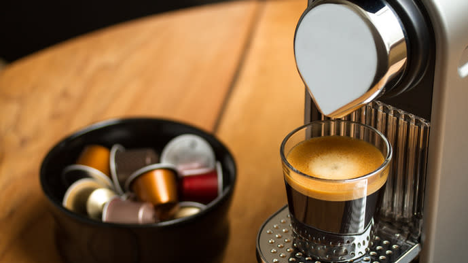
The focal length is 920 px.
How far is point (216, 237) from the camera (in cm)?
60.4
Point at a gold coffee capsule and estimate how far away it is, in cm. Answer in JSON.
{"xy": [155, 184], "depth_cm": 61.3}
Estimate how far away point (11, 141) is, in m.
0.738
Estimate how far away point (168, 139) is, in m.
0.674
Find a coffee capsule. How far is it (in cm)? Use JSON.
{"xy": [189, 154], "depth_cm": 64.9}
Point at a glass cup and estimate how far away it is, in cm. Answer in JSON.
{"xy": [334, 185], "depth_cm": 47.1}
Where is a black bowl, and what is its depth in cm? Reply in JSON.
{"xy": [138, 242], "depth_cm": 57.3}
